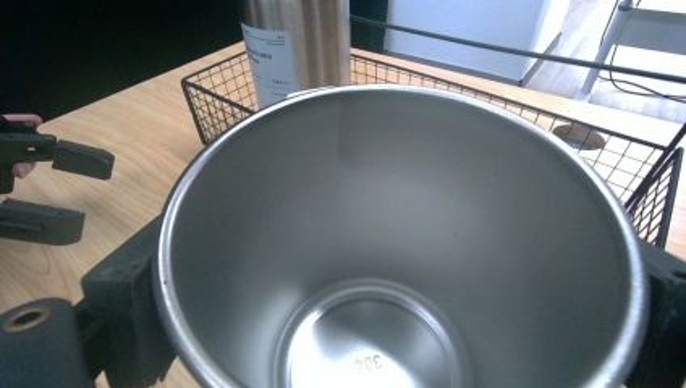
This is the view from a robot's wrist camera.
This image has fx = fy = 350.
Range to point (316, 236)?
Approximately 11.7 cm
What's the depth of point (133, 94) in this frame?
Approximately 50.0 cm
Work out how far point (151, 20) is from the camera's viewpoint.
Approximately 85.3 cm
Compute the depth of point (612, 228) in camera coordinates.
Approximately 6.8 cm
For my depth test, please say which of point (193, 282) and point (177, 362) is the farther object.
Point (177, 362)
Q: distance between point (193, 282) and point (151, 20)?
Approximately 99.7 cm
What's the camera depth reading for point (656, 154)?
Approximately 34.7 cm
